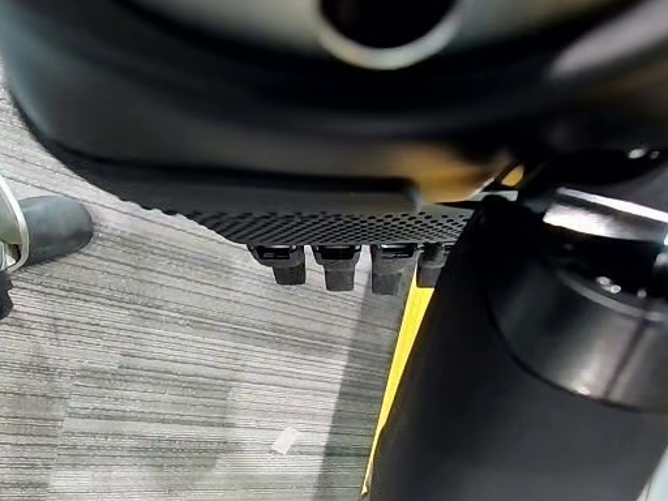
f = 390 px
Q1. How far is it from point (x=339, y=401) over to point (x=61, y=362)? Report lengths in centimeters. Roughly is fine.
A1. About 36 cm.

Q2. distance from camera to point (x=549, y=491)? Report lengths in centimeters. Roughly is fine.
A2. About 6 cm.

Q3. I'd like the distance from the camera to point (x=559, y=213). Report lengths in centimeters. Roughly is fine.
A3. About 6 cm.

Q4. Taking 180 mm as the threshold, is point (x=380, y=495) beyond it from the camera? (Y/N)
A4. N.

